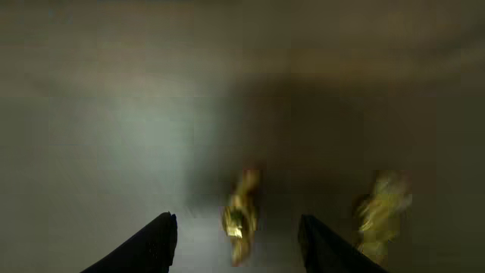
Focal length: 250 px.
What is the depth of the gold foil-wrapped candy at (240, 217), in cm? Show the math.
Actual size ~ 2.1 cm
Edge pixels: (223, 216), (256, 218)
Apparent size = sqrt((256 - 223)**2 + (218 - 216)**2) = 33 px
Distance = focal length * actual size / apparent size = 250 * 2.1 / 33 = 15.9 cm
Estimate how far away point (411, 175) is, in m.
0.163
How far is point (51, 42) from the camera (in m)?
0.155
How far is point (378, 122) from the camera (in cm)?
16.1
